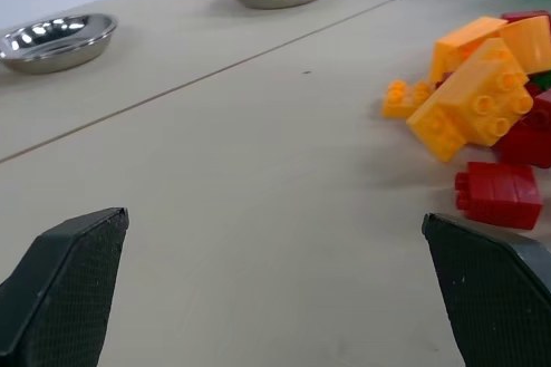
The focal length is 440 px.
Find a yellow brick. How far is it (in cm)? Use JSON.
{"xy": [529, 38], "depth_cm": 24.2}
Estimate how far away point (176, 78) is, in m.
0.372
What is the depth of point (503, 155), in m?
0.225
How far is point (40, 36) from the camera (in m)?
0.492
